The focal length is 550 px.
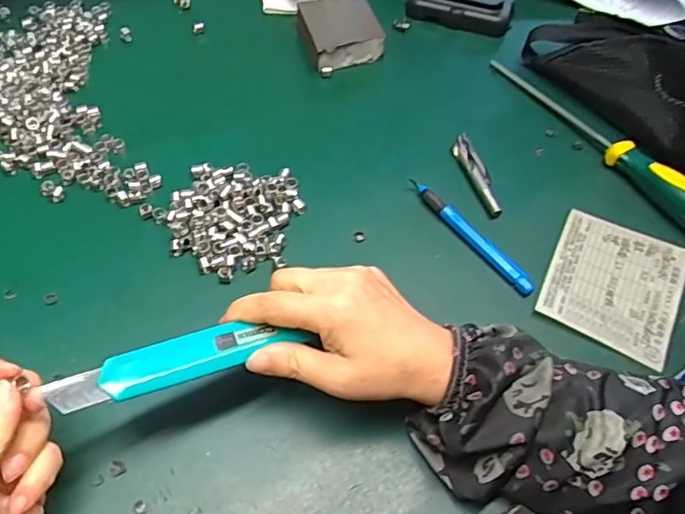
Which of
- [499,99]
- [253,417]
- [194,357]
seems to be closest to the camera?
[194,357]

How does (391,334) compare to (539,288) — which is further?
(539,288)

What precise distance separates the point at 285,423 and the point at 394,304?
4.07 inches

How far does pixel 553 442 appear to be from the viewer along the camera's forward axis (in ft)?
0.992

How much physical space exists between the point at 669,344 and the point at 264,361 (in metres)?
0.289

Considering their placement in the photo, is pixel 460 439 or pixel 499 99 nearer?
pixel 460 439

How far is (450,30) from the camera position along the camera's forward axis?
0.585 metres

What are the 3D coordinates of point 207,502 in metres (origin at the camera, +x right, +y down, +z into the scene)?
(-0.078, 0.142, 0.317)

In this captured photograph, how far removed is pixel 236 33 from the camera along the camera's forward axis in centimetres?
57.3

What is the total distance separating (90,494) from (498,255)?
312 millimetres

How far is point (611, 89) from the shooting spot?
509 mm

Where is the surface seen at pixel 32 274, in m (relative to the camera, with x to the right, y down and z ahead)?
(-0.225, 0.013, 0.390)

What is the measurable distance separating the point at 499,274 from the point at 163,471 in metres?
0.267

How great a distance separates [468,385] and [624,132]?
1.087 feet

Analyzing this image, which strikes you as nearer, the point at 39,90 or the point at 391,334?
the point at 391,334

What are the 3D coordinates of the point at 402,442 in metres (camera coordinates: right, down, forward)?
(0.037, 0.115, 0.344)

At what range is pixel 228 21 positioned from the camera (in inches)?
22.84

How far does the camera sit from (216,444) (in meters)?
0.334

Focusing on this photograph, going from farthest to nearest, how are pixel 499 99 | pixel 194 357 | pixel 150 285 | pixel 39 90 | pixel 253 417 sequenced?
pixel 499 99
pixel 39 90
pixel 150 285
pixel 253 417
pixel 194 357

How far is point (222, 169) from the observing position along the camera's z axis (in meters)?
0.447

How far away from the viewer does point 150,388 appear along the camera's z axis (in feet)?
0.938

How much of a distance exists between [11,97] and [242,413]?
1.169 ft

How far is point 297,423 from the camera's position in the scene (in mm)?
346
